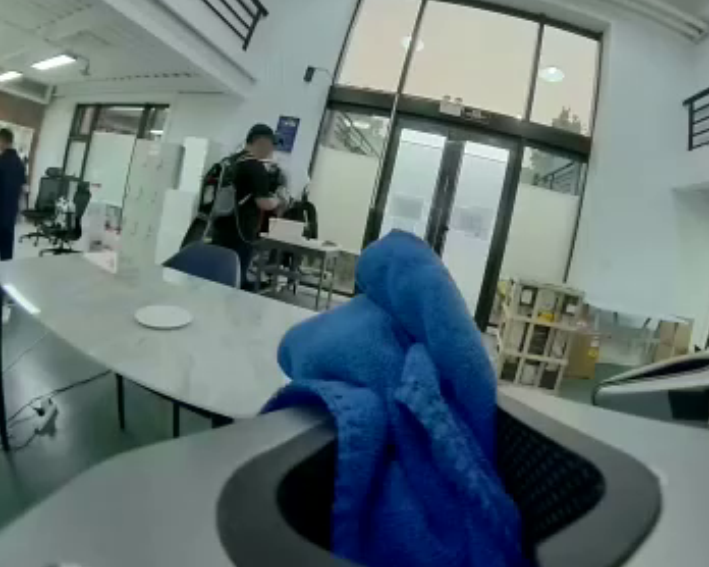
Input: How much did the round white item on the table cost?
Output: Can't tell its price from a photo.
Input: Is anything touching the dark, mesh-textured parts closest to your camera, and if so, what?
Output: Yes, a bunched-up blue cloth is touching them.
Input: Give the range difference of pixel (604, 109) relative to the bunched blue cloth seen at (406, 429). (in feet) Spell it out.
Output: Eight feet
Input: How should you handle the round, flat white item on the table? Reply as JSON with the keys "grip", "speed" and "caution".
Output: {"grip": "gently by the rim", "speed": "slow", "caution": "keep it level and set it down softly, as it may be breakable"}
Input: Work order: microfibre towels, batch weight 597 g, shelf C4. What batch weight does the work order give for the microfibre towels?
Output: The work order gives a batch weight of 597 g.
